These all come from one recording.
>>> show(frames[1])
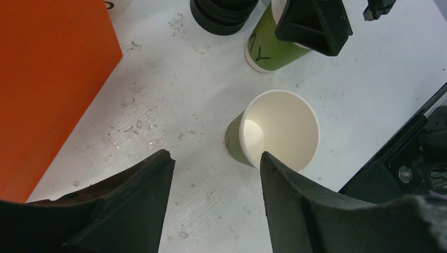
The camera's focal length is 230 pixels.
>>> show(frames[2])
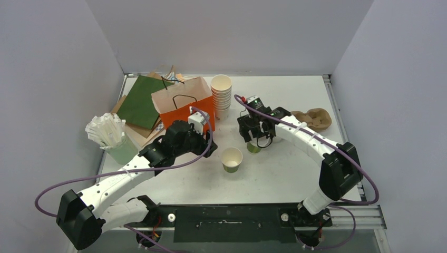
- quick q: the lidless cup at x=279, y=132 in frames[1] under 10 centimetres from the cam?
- No.
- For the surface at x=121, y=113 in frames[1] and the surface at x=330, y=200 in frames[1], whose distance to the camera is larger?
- The surface at x=121, y=113 in frames[1].
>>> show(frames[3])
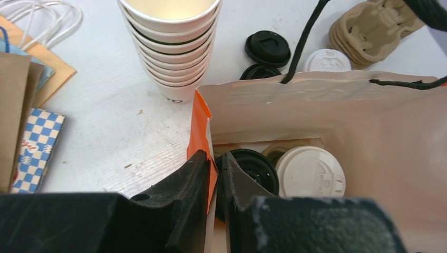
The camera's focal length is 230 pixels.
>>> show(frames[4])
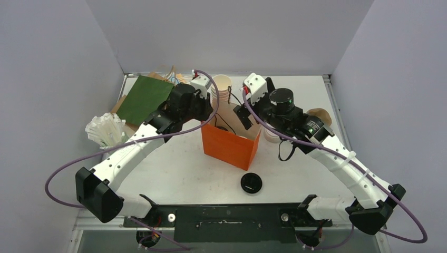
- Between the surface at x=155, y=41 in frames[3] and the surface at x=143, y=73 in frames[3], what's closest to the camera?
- The surface at x=155, y=41 in frames[3].
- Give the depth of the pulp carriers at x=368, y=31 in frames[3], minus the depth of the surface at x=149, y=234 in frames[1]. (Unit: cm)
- 32.8 centimetres.
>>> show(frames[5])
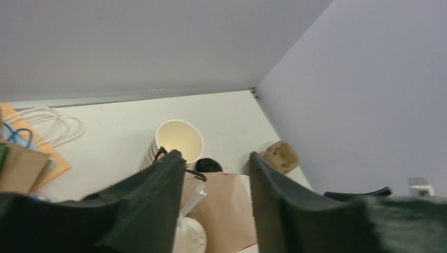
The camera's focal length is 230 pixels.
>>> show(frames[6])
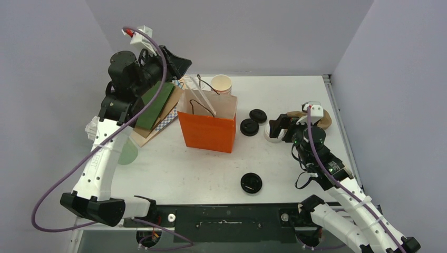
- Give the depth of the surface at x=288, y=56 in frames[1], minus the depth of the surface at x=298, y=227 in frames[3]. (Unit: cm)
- 24.8 centimetres.
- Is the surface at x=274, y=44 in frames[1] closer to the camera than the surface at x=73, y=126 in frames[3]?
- Yes.
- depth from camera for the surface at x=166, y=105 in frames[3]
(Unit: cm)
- 40.0 centimetres.
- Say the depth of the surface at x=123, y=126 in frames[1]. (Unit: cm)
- 29.1 centimetres.
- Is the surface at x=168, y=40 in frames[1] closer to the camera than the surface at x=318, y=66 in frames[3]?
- Yes.
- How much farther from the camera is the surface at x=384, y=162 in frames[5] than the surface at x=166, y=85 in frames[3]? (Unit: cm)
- 42.3 centimetres.
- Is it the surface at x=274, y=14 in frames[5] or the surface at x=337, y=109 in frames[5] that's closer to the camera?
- The surface at x=274, y=14 in frames[5].
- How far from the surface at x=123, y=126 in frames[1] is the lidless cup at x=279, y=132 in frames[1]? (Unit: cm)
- 20.1 centimetres.
